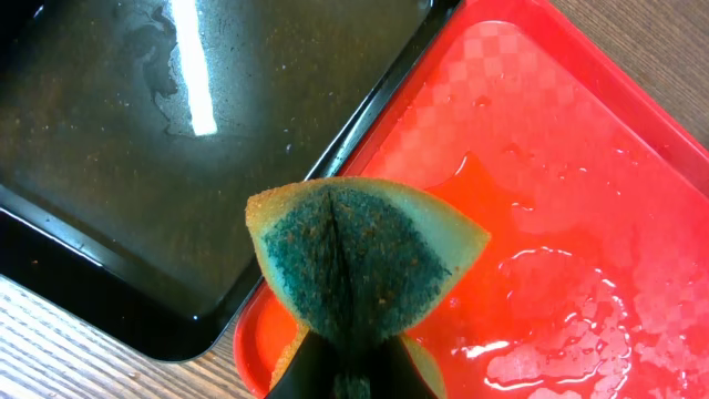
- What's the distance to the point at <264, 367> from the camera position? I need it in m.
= 0.226
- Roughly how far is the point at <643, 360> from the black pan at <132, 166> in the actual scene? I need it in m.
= 0.382
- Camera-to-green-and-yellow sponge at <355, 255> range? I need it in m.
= 0.076
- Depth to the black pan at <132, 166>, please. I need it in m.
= 0.204
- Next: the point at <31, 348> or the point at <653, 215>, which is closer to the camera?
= point at <31, 348>
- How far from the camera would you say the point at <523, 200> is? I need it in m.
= 0.244
